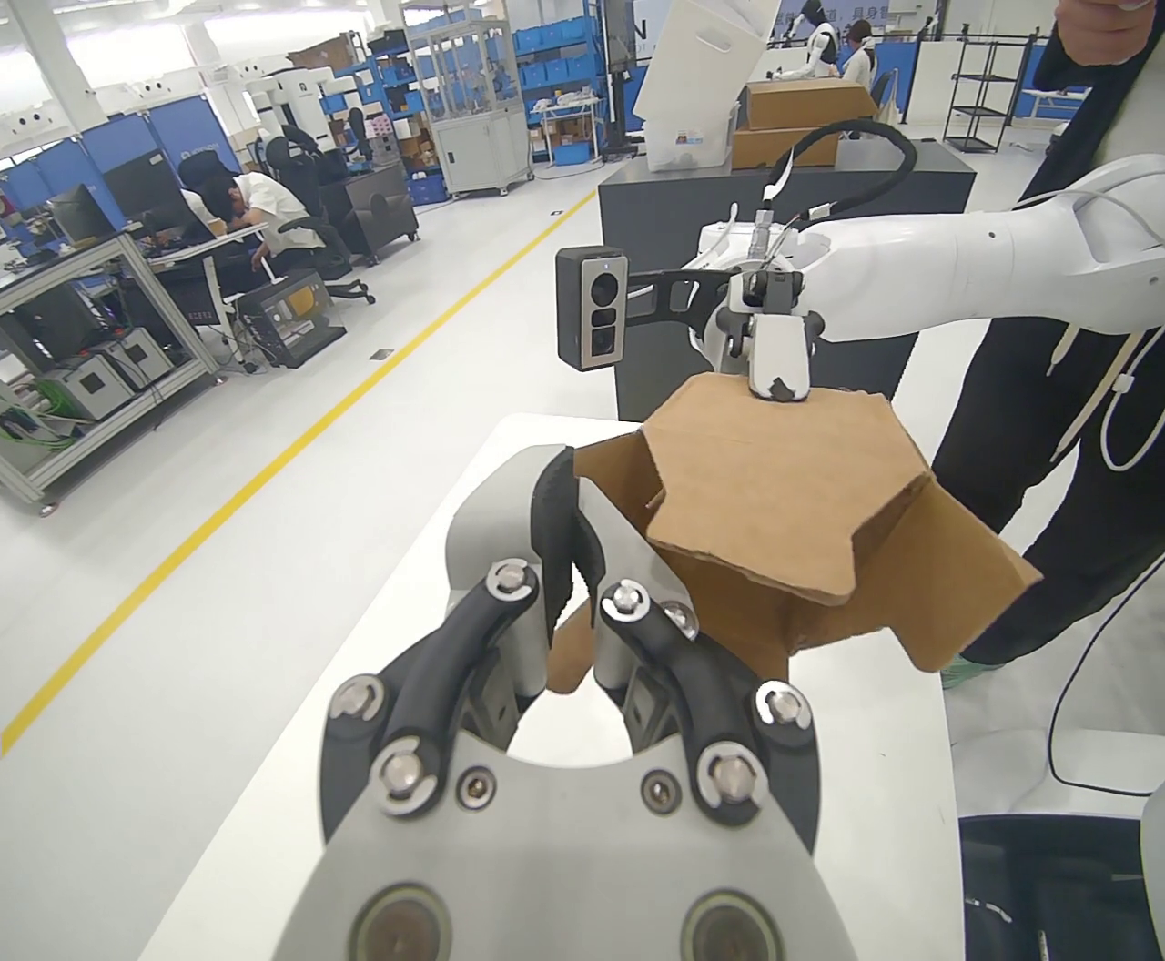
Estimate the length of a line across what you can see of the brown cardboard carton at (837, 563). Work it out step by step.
True size ≈ 12.0 cm
Opposite edges: (682, 387), (931, 671)
Size in pixels = √((931 - 682)² + (671 - 387)²) = 378 px
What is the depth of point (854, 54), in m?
3.538
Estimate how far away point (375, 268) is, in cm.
377.2
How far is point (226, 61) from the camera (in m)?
4.487
